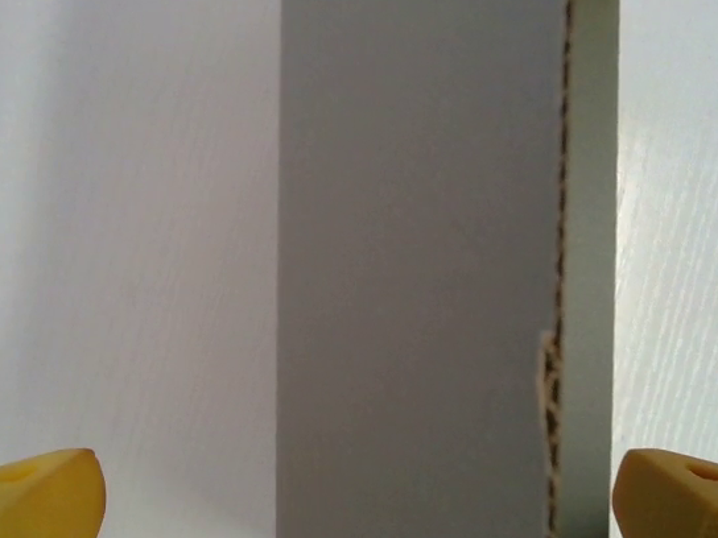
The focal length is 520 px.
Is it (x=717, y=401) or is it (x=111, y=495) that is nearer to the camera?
(x=111, y=495)

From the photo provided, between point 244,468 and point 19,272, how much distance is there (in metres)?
0.09

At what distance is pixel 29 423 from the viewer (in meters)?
0.15

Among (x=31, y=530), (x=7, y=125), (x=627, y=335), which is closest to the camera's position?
(x=31, y=530)

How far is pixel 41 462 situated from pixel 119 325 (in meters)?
0.09

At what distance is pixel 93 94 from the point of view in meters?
0.16

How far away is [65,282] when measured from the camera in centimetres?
15.7

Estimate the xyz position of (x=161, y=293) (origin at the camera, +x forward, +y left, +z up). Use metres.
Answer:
(0.161, 0.062, -0.008)

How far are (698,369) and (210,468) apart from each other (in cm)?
17.1

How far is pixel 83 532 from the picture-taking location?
8.5 cm

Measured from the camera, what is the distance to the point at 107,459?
0.519 ft

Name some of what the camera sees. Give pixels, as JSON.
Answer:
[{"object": "grey upright panel", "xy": [413, 286]}]

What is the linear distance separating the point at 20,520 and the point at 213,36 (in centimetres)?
14.4

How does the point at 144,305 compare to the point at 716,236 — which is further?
the point at 716,236

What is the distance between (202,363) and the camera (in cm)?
16.2

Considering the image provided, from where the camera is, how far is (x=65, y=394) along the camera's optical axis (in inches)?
6.17

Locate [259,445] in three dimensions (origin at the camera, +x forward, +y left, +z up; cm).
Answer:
(16.5, 3.2, -5.7)

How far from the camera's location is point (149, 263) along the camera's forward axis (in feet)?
0.53
